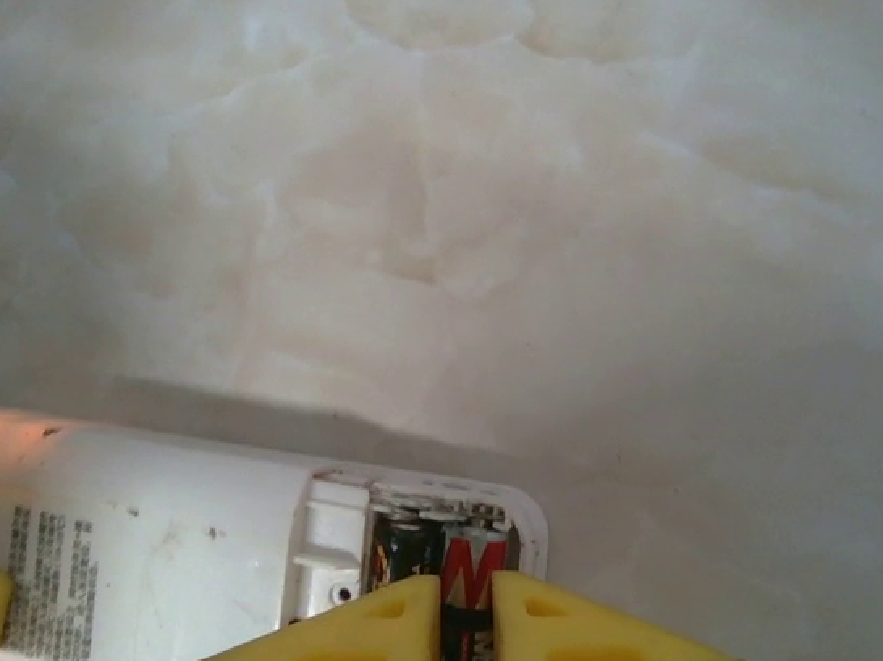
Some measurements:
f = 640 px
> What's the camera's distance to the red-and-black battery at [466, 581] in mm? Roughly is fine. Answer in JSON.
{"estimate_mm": 94}
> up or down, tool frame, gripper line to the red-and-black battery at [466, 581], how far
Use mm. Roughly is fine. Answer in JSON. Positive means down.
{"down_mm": -3}
